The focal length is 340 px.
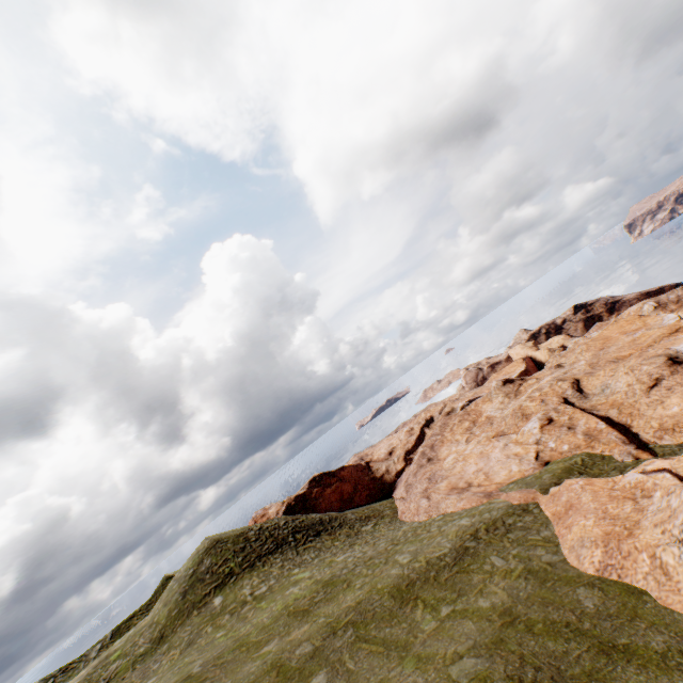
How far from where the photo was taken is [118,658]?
29016 mm

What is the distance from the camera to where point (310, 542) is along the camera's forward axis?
115 ft

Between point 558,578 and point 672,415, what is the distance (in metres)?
19.7

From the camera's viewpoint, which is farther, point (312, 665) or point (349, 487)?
point (349, 487)

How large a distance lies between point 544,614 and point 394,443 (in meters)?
65.1

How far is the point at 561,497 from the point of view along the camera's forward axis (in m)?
20.5

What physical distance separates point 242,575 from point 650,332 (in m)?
50.6

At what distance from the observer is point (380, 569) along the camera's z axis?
22734 mm

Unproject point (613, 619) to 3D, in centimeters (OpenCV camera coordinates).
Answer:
(918, 939, 1154)

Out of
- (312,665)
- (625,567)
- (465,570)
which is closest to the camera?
(625,567)

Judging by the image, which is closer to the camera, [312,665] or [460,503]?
[312,665]

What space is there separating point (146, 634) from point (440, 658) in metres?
31.7

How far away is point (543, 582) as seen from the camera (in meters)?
14.7

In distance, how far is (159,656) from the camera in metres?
26.6

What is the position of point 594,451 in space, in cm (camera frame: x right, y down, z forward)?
(1993, 869, 2686)

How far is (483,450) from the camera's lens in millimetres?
37625

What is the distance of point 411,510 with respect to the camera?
3438cm

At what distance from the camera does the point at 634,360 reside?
3178 cm

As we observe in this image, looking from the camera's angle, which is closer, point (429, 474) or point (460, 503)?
point (460, 503)

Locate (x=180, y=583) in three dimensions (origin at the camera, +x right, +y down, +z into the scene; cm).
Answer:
(-1633, 2457, 3472)

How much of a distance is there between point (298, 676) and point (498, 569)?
10458mm

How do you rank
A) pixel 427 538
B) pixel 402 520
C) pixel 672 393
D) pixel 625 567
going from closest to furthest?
1. pixel 625 567
2. pixel 427 538
3. pixel 672 393
4. pixel 402 520

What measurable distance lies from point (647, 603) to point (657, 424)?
2033cm
